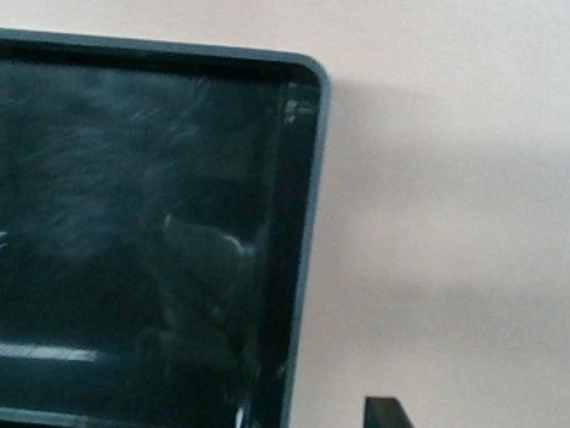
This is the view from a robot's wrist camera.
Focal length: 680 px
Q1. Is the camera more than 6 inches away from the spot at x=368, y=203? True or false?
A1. true

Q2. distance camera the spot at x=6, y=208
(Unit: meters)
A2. 0.361 meters

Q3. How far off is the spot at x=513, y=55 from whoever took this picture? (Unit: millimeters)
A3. 359 millimeters

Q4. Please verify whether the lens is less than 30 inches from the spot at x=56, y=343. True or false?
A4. true

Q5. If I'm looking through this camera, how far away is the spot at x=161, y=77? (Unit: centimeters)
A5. 34.8 centimeters

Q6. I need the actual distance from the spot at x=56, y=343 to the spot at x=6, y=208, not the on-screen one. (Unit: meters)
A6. 0.084 meters

